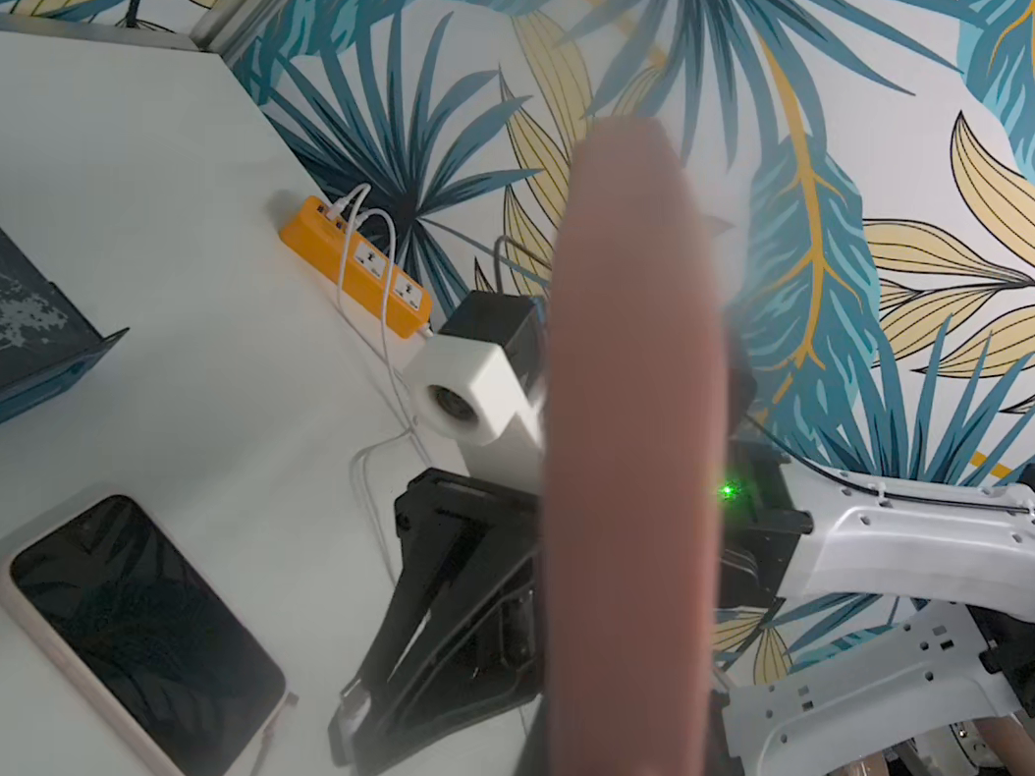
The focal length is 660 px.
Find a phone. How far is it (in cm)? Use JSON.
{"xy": [100, 585], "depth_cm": 34.2}
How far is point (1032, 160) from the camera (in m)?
0.637
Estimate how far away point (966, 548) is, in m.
0.359
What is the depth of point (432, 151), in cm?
73.9
